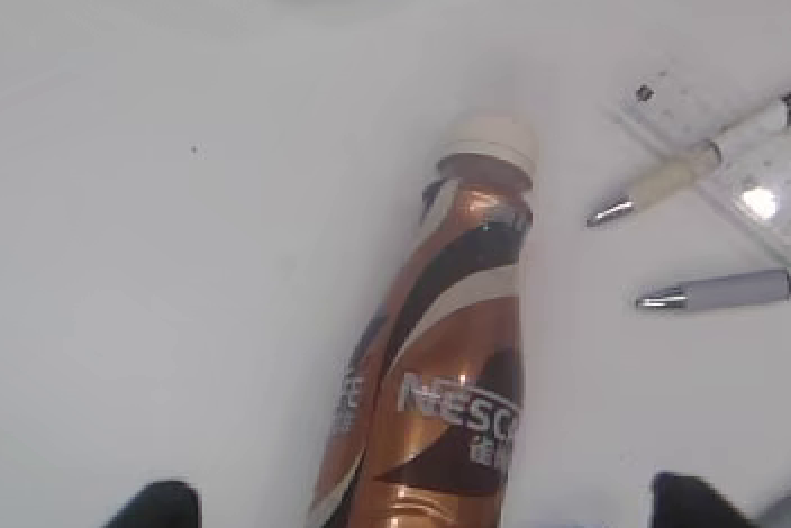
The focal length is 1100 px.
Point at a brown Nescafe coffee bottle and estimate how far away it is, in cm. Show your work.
Pixel: (407, 504)
Edge pixels: (358, 345), (521, 385)
Size in the image = sqrt((521 - 358)^2 + (385 - 345)^2) = 168 px
Actual size: about 5.2 cm
Distance from the camera = focal length * actual size / size in the image = 1100 * 5.2 / 168 = 34.0 cm
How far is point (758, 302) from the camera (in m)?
0.40
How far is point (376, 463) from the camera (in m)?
0.32
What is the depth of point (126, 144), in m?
0.39
